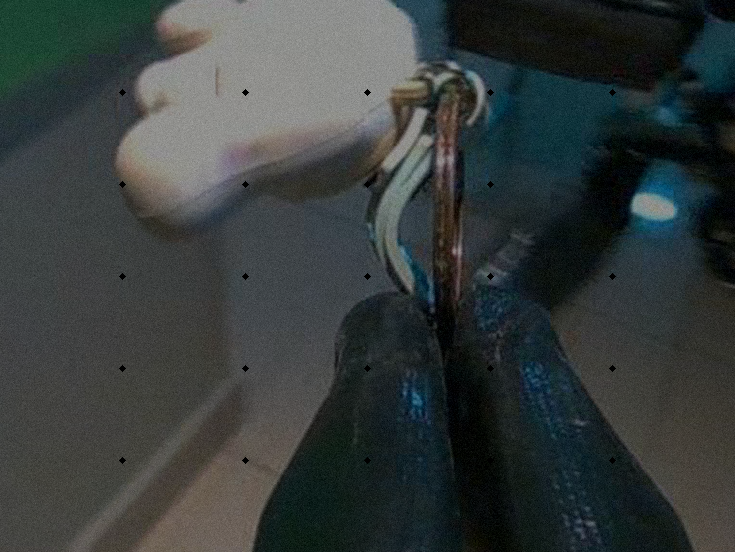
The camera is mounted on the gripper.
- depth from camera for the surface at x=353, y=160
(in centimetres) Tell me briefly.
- Estimated at 10.6 centimeters.
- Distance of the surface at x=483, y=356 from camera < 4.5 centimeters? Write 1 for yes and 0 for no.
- 0
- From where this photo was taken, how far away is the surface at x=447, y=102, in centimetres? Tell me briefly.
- 10.2 centimeters or so.
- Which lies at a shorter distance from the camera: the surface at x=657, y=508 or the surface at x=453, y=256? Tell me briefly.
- Closer: the surface at x=657, y=508
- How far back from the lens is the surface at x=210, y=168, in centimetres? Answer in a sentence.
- I'd estimate 10.1 centimeters.
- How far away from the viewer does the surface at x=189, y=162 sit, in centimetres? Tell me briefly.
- About 10.0 centimeters from the camera.
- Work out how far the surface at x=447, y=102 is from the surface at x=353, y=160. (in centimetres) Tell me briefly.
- ~1.5 centimeters
